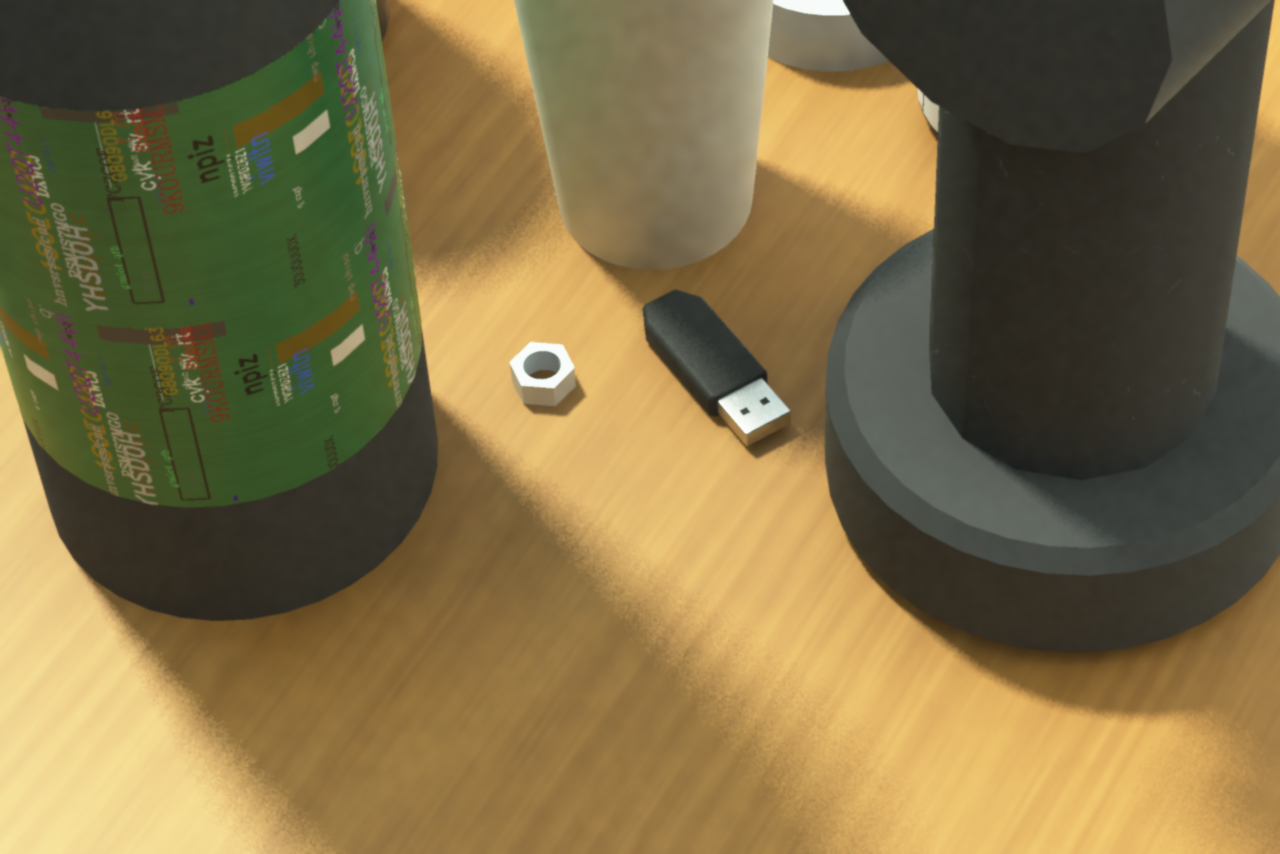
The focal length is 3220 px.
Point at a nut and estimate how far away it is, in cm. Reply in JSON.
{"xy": [542, 361], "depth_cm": 73.4}
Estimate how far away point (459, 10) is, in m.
0.814
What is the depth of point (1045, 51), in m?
0.555
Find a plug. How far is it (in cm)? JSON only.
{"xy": [713, 365], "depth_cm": 72.6}
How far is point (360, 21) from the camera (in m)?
0.604
